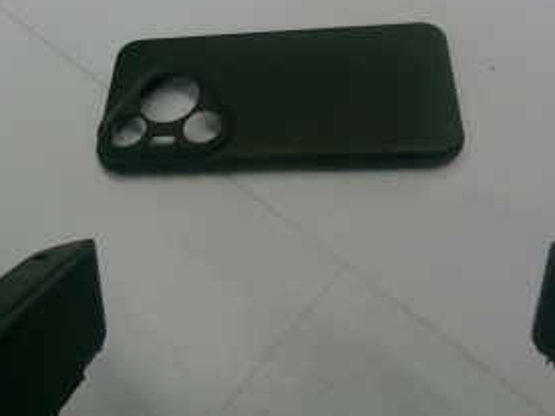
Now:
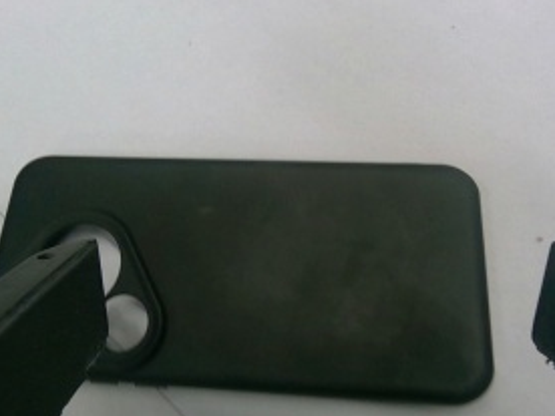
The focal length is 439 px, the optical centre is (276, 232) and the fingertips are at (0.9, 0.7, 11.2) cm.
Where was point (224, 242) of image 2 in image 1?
[270, 76]
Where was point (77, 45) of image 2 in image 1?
out of view
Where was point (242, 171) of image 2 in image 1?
[278, 36]
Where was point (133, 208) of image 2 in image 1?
[204, 62]
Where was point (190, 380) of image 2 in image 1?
[252, 158]
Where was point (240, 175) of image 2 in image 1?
[277, 38]
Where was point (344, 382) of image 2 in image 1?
[360, 151]
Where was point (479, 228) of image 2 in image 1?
[447, 57]
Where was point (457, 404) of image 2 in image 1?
[440, 166]
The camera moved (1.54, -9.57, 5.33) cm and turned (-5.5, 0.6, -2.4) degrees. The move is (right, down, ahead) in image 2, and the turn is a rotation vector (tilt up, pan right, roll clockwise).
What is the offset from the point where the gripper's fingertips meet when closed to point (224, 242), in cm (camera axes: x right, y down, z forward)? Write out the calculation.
In image 1: (270, 76)
Lens distortion: small
With the camera's turn undone = (270, 76) rotated by (5.5, -0.6, 2.4) degrees = (273, 26)
Disparity in y = 26 - 242 = -216 px
Pixels from centre = 26 - 232 = -206 px
Depth = (focal length * move down - pixels from centre * move ahead) / disparity = (439 * (-9.57) - (-206) * 5.33) / (-216) = (-4201.23 - (-1097.98)) / (-216) = -3103.25 / (-216) = 14.4 cm
Right of the camera = (x - centre x) * depth / focal length = (224 - 276) * 14.4 / 439 = -1.7 cm
Down from the camera = (y - centre y) * depth / focal length = (242 - 232) * 14.4 / 439 = 0.3 cm
From the fingertips = (right, down, depth) - fingertips = (-1.7, 0.3, 14.4) - (0.9, 0.7, 11.2) = (-2.6, -0.4, 3.2) cm
Between the fingers? no
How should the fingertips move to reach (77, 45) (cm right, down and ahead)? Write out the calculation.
In image 1: out of view, so can't triangulate
Estimated depth ≈ 18.7 cm
Right of the camera ≈ -8.6 cm
Down from the camera ≈ -8.1 cm
From the fingertips = (right, down, depth) - fingertips = (-8.6, -8.1, 18.7) - (0.9, 0.7, 11.2) = (-9.5, -8.8, 7.5) cm
Between the fingers? no
